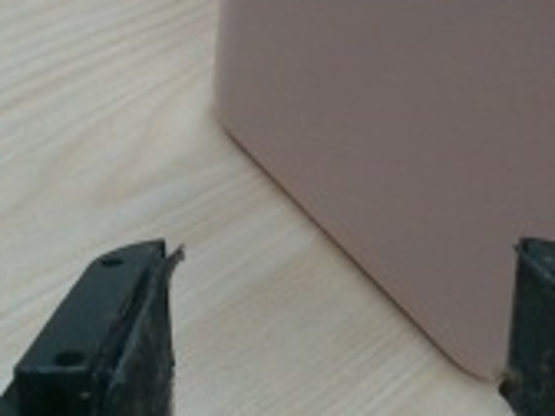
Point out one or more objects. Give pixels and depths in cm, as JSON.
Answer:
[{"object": "box wall", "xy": [414, 94], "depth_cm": 17.4}]

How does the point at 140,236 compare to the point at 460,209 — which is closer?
the point at 460,209

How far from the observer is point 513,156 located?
16.0 cm

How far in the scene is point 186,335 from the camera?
0.683 feet

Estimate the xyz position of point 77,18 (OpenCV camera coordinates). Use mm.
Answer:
(-77, -73, 281)

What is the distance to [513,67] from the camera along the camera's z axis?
0.488 feet

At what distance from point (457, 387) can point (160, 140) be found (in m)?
0.128

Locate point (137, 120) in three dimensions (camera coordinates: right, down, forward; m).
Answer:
(-0.049, -0.031, 0.255)

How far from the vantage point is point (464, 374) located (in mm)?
215

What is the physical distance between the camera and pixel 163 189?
23.8cm

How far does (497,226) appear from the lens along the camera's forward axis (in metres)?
0.174

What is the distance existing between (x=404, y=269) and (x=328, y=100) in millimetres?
54

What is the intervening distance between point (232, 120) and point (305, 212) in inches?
1.55

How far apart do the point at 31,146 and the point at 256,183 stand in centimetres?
7.6

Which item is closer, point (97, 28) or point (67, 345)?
point (67, 345)

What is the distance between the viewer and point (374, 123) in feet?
0.623

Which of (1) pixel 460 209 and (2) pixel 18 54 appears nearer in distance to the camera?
(1) pixel 460 209

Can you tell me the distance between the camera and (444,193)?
18.2cm
